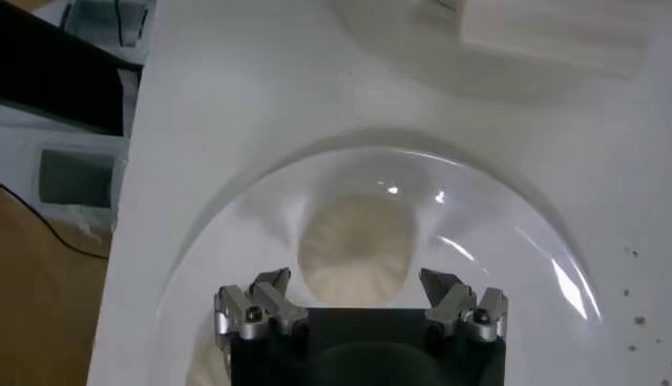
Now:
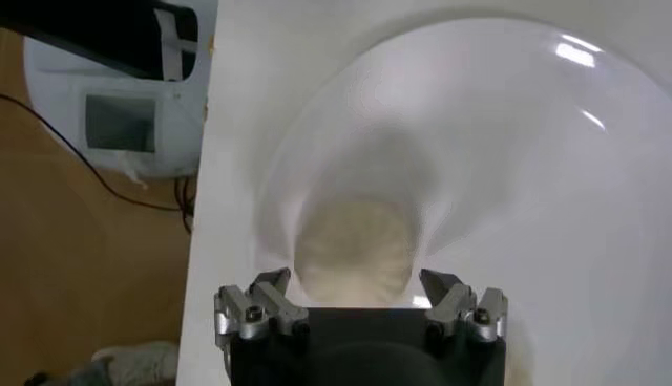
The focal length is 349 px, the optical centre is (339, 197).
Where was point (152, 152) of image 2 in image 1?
[108, 207]
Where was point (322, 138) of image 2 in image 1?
[224, 256]
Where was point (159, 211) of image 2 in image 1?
hidden
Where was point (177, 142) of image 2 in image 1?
hidden
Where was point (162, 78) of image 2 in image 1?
[121, 134]
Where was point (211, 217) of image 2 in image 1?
[114, 328]
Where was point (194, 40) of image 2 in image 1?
hidden
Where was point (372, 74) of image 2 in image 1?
[273, 195]
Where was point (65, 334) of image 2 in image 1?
out of view
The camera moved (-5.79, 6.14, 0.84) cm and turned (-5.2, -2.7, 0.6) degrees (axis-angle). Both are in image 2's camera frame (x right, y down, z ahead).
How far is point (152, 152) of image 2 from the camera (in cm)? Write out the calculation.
Match in image 1: (108, 207)
Lens distortion: small
Without the rotation = (108, 207) rotated by (5.2, 2.7, -0.6) degrees = (131, 178)
Shift in y = 178 − 152 = 26 px
Pixels from centre = 178 − 197 = -19 px
Depth = (focal length × move down − pixels from centre × move ahead) ÷ shift = (349 × 6.14 − (-19) × 0.84) ÷ 26 = (2142.86 − (-15.96)) ÷ 26 = 2158.82 ÷ 26 = 83.0 cm
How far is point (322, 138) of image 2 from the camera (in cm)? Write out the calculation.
Match in image 1: (224, 256)
Lens distortion: small
Without the rotation = (224, 256) rotated by (5.2, 2.7, -0.6) degrees = (244, 224)
Shift in y = 224 − 138 = 86 px
Pixels from centre = 224 − 197 = 27 px
Depth = (focal length × move down − pixels from centre × move ahead) ÷ shift = (349 × 6.14 − 27 × 0.84) ÷ 86 = (2142.86 − 22.68) ÷ 86 = 2120.18 ÷ 86 = 24.7 cm
